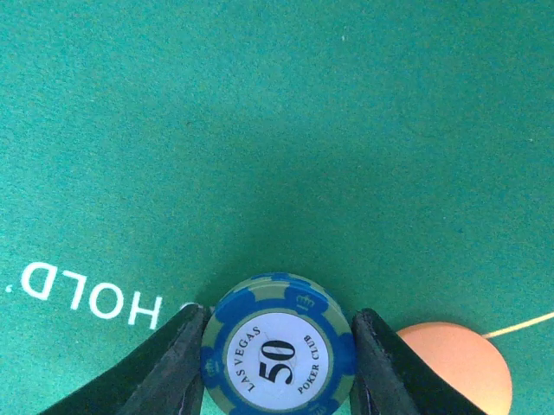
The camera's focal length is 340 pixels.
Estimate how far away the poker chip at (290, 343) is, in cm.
8.6
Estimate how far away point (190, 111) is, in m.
0.086
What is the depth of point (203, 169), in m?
0.089
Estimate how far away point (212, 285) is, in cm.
9.4
